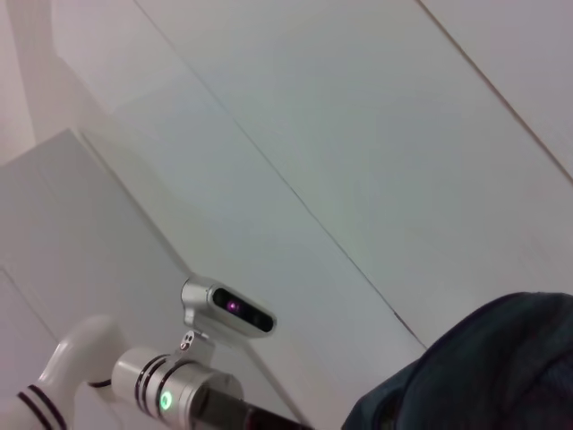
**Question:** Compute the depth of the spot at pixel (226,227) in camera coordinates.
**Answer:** 104.5 centimeters

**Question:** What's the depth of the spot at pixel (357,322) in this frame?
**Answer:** 89.0 centimeters

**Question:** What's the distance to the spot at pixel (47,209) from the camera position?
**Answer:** 155.5 centimeters

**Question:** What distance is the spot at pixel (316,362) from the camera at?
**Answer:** 110.7 centimeters

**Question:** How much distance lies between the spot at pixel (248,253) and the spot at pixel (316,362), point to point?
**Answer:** 27.1 centimeters

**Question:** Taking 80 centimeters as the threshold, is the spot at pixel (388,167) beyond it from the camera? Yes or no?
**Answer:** No

